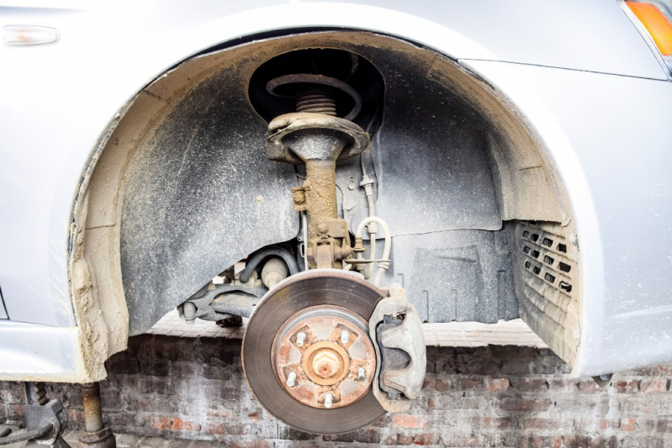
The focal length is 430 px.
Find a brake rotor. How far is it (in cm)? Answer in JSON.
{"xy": [314, 351], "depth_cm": 74.4}
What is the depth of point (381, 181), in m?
0.975
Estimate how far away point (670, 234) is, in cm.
66.8
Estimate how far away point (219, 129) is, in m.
0.905
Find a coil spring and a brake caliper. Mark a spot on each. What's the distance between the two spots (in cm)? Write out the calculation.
Coil spring: pixel (316, 93), depth: about 88.1 cm
Brake caliper: pixel (397, 350), depth: about 74.0 cm
Difference in the image plane: about 50.4 cm
Depth difference = 88.1 - 74.0 = 14.1 cm
Distance = sqrt(difference in the image plane^2 + depth difference^2) = sqrt(50.4^2 + 14.1^2) = 52.3 cm
